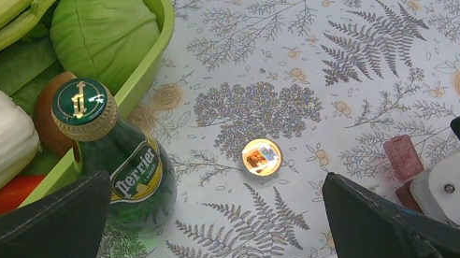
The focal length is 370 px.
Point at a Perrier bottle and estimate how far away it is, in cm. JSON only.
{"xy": [112, 146], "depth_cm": 19.2}
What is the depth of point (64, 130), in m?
0.167
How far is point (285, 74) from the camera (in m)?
0.396
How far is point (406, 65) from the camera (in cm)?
40.6
